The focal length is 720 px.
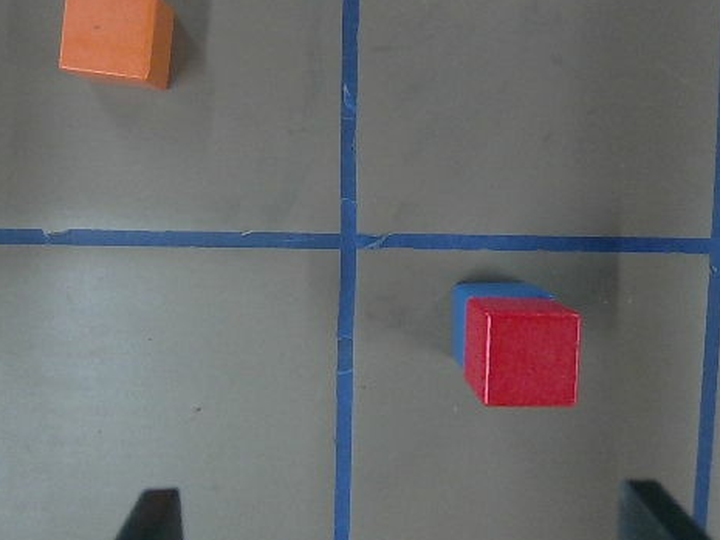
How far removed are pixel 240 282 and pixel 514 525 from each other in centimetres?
23.8

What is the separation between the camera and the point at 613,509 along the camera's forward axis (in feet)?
1.577

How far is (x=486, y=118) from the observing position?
44.5 centimetres

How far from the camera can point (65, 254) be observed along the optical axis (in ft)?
1.453

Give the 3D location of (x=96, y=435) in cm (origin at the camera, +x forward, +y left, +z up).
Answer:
(45.8, 16.7, -10.5)

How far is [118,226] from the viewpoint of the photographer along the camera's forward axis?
0.442 metres

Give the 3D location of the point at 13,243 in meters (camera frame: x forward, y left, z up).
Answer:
(0.440, 0.215, 0.016)

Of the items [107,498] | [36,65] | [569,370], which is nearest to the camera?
[569,370]

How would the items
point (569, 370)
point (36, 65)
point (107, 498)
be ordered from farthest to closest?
point (107, 498)
point (36, 65)
point (569, 370)

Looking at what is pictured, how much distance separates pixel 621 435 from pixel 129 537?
0.412 meters

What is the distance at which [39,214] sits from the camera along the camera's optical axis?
439 millimetres

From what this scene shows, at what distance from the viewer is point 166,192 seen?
0.441 meters

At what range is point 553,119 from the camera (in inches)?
17.60

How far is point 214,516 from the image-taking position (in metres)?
0.468

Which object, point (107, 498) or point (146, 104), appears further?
point (107, 498)

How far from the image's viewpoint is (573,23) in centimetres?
44.0

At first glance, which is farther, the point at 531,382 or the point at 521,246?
the point at 521,246

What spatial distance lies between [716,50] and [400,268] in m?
0.238

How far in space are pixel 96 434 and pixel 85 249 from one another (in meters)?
0.118

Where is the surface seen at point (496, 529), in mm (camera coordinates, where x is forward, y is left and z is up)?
(478, -89, -169)

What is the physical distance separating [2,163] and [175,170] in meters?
0.106

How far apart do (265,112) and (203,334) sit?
145 mm
